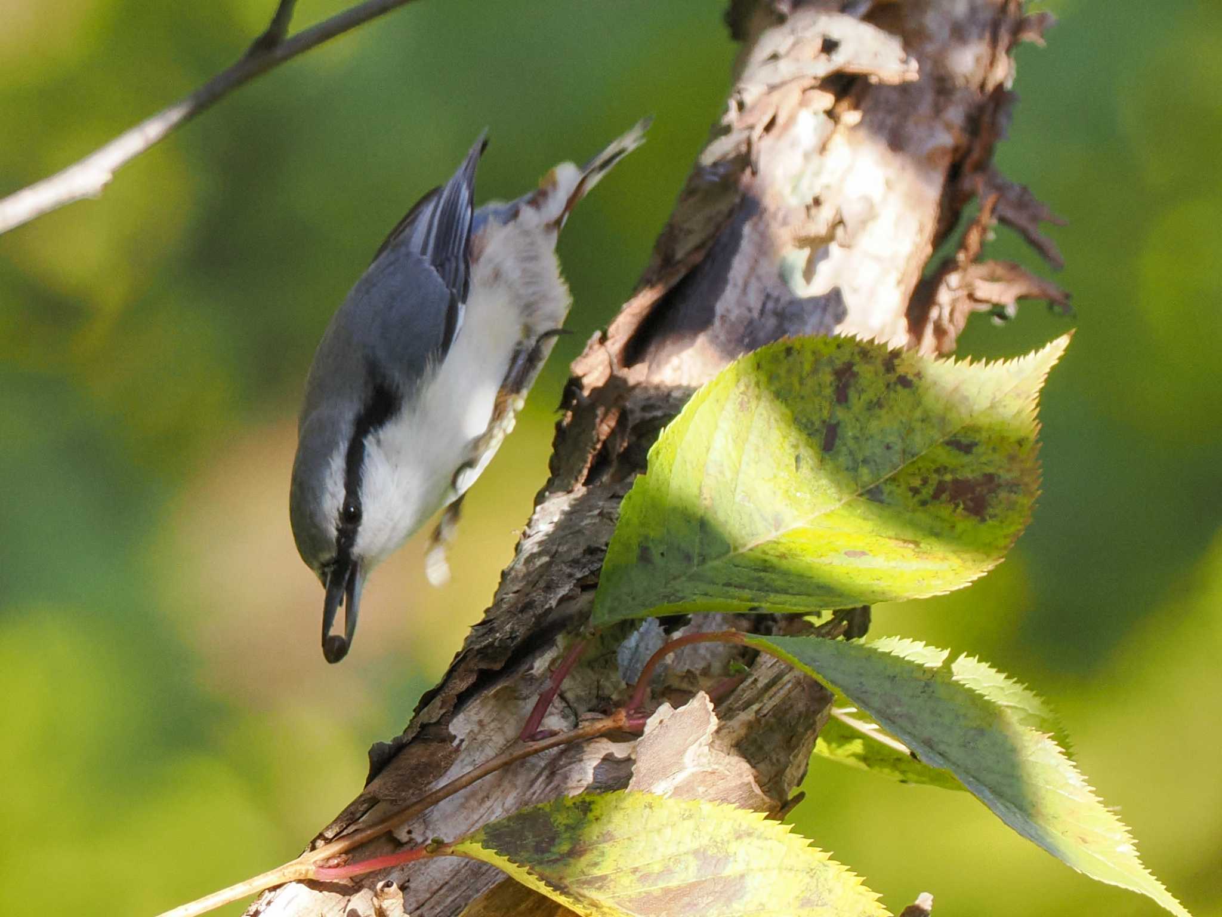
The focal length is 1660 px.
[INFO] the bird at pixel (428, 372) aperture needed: 4 centimeters
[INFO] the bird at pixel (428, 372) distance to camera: 35 centimeters
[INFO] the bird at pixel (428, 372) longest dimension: 13 centimeters
